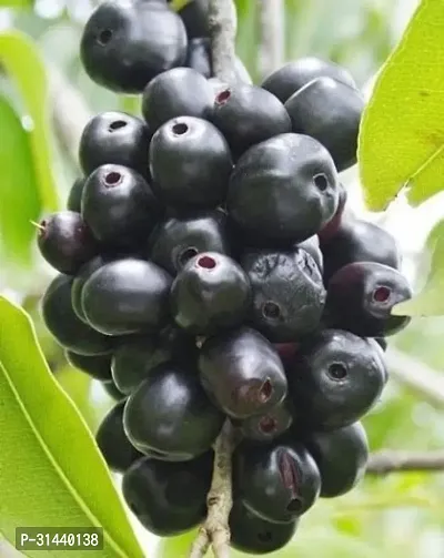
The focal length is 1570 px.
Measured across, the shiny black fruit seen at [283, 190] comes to 0.022m.
